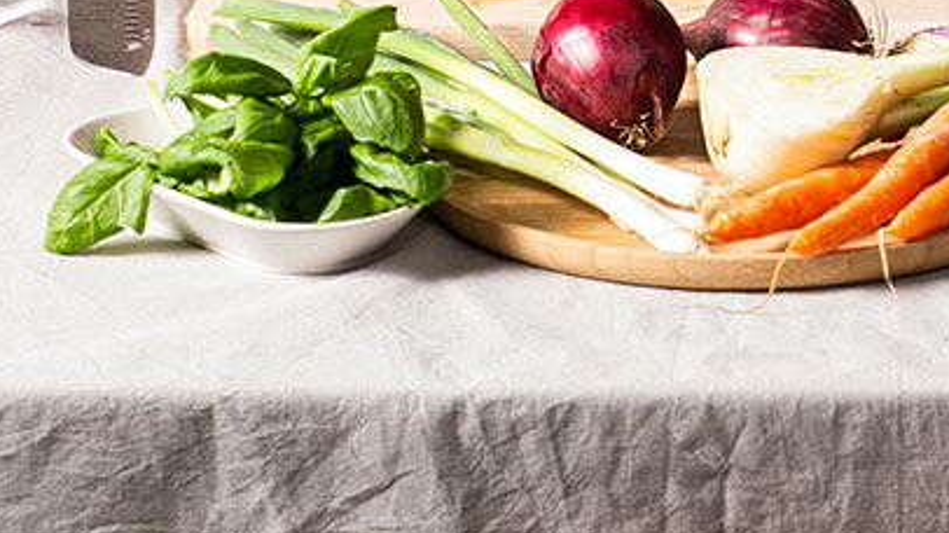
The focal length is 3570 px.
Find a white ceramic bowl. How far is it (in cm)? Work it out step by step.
Pixel: (237, 227)
Edges: (64, 139), (363, 260)
Size in the image = √((363 - 64)² + (260 - 139)²) = 323 px
True size ≈ 12.3 cm
Distance from the camera = focal length × true size / size in the image = 3570 × 12.3 / 323 = 135.9 cm
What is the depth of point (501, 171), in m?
1.425
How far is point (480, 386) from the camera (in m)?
1.292
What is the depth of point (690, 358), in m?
1.310
